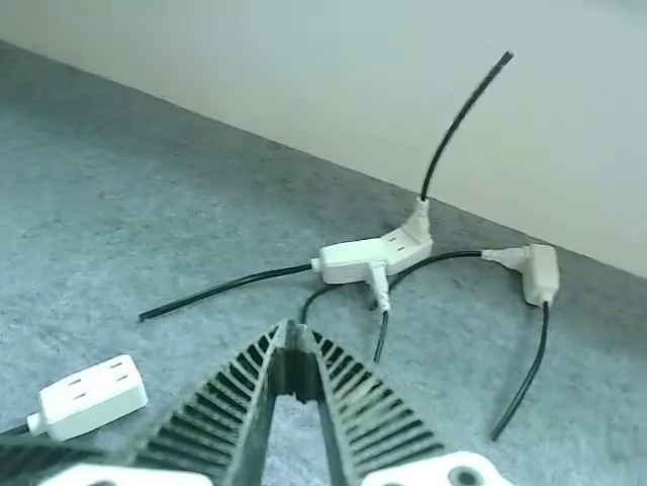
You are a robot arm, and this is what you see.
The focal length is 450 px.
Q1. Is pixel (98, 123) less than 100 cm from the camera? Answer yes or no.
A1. Yes.

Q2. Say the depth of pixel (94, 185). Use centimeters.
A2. 40.0

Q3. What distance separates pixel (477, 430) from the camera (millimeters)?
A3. 291

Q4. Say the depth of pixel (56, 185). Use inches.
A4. 15.4

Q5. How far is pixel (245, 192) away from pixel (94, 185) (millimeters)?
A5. 129

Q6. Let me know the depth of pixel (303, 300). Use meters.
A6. 0.344

